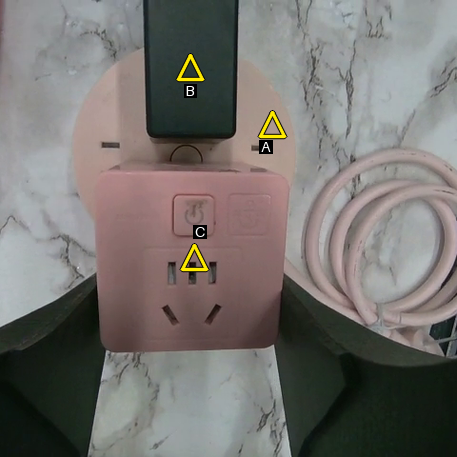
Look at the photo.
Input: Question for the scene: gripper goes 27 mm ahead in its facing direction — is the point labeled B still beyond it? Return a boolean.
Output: true
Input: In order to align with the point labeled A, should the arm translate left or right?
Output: right
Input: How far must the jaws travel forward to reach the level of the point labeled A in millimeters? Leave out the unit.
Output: 62
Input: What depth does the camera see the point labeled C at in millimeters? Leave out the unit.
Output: 112
